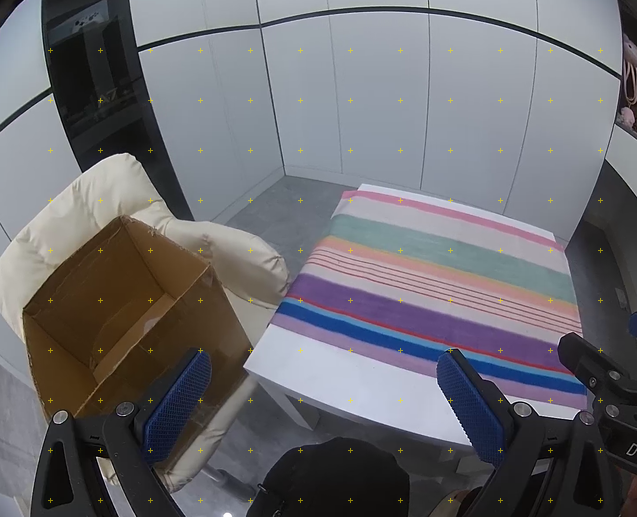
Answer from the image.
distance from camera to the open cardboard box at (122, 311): 44.9cm.
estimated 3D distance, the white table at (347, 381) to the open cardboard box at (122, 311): 46.7cm.
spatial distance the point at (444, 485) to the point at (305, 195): 152.6cm.
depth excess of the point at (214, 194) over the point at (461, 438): 105.3cm.
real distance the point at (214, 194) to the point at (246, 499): 131.9cm.
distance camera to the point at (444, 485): 52.0cm.
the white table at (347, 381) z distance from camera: 33.7cm.
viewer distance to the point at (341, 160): 148.2cm.
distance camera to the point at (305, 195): 154.5cm.
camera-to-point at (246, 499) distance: 50.1cm.
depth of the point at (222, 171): 130.0cm.
